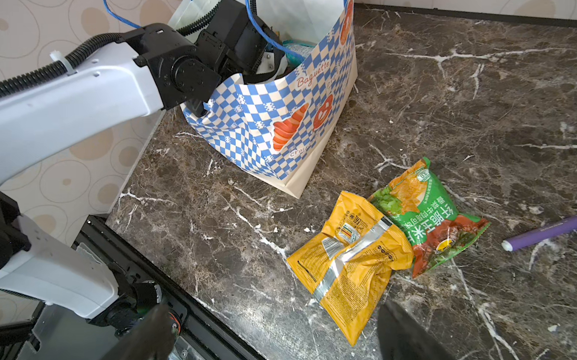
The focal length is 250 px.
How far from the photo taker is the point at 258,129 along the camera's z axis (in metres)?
0.337

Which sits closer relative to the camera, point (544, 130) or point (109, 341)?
point (544, 130)

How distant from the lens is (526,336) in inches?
14.24

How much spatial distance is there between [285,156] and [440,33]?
415mm

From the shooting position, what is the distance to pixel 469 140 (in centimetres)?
44.8

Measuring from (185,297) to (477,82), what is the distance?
2.228 feet

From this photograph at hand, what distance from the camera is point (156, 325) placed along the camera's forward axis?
0.084m

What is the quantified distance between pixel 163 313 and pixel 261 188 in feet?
1.466

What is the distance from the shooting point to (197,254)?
1.766 ft

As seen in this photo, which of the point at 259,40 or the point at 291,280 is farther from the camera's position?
the point at 291,280

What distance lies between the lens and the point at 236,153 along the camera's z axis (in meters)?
0.392

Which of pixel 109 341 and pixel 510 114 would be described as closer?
pixel 510 114

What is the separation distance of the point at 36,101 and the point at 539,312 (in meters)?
0.610

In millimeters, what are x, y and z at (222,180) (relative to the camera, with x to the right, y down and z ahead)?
(-152, 1, 570)

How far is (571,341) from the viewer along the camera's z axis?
0.349 m

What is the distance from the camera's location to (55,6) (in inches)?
18.45

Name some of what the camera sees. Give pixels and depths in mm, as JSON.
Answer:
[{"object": "purple pen", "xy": [561, 227], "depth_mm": 370}]

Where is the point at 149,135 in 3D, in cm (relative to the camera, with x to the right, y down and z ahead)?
(-42.3, -12.8, 74.1)
